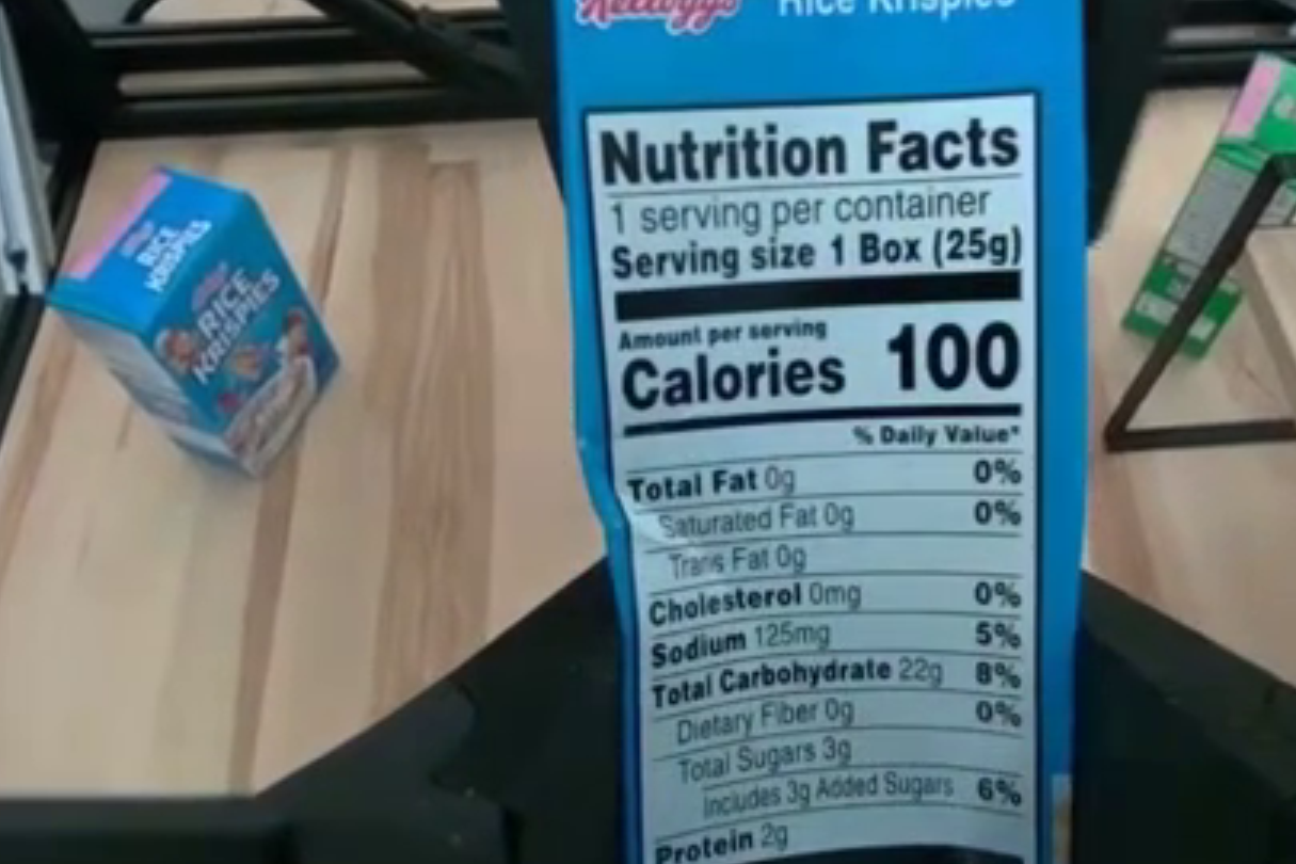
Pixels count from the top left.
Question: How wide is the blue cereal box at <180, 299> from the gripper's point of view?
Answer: 0.083 m

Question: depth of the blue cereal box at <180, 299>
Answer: 0.391 m

